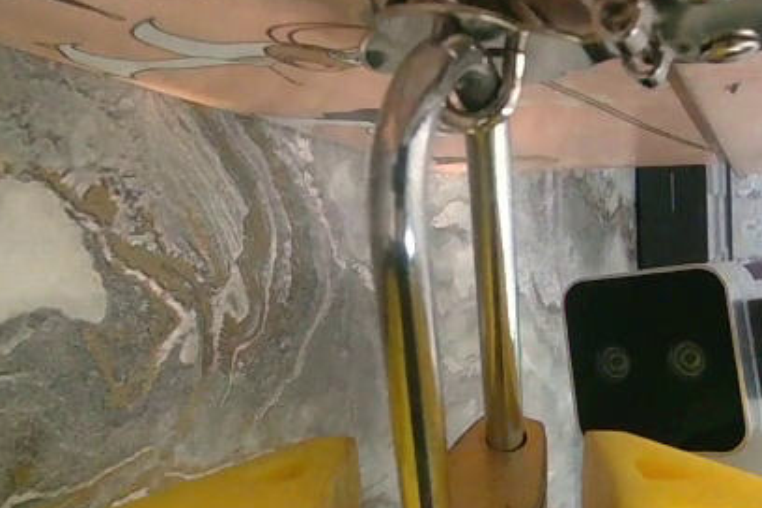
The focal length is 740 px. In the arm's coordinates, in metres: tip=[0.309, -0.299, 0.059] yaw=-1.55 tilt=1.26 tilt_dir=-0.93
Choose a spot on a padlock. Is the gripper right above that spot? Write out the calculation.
Padlock: pixel (475, 505)
Going straight down, the gripper lands at: (199, 448)
Error right in the image: about 0.008 m
Error up in the image: about -0.006 m
Image right, in the arm's axes = (cos(yaw), sin(yaw)) = (cos(-1.55), sin(-1.55)) = (0.021, -1.000)
Image up, in the arm's axes = (-sin(yaw), cos(yaw)) = (1.000, 0.021)
Move = error right * image right + error up * image up = 0.008 * (0.021, -1.000) + (-0.006) * (1.000, 0.021) = (-0.006, -0.008) m
Target = tip + move = (0.309, -0.299) + (-0.006, -0.008) = (0.303, -0.307) m
Distance to move = sqrt((-0.006)^2 + (-0.008)^2) = 0.010 m
Lined up (within 0.02 m)? 0.010 < 0.02, so yes
